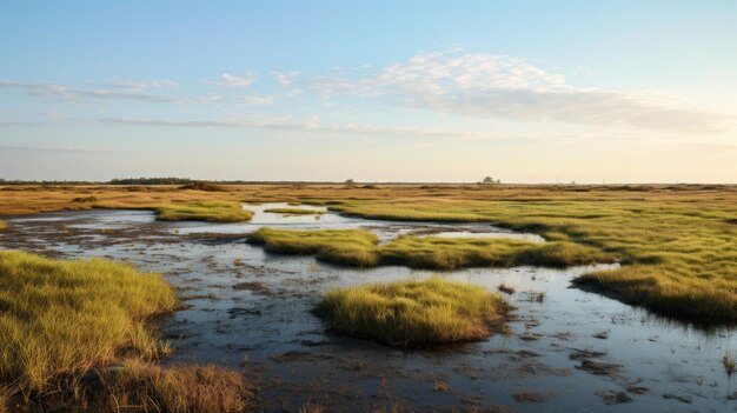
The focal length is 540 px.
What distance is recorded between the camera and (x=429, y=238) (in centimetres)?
3528

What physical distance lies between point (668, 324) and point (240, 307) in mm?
13335

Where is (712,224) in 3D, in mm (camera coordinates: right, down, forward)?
(27627, 1417, 42969)

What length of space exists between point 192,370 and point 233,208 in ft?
184

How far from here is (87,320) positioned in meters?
13.0

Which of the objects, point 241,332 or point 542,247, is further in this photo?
point 542,247

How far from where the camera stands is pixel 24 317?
13.2 metres

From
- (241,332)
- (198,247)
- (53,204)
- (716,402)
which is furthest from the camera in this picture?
(53,204)

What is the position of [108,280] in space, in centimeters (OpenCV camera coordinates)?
(-854, 244, 1762)

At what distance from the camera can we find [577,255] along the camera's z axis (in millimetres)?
27984

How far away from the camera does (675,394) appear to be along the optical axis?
1095cm

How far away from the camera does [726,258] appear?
25531 mm

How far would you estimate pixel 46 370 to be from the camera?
34.3 feet

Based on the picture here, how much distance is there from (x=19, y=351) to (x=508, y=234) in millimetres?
34995

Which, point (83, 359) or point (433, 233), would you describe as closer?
point (83, 359)

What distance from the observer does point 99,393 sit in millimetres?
10031

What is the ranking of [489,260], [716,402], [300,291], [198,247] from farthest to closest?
1. [198,247]
2. [489,260]
3. [300,291]
4. [716,402]

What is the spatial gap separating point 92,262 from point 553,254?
21.3 metres

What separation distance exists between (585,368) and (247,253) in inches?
845

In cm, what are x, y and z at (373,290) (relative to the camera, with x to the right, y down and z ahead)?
(18, 279, 1791)

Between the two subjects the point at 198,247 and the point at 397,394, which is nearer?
the point at 397,394

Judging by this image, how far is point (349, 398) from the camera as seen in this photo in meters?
10.5

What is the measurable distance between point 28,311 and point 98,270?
561 centimetres
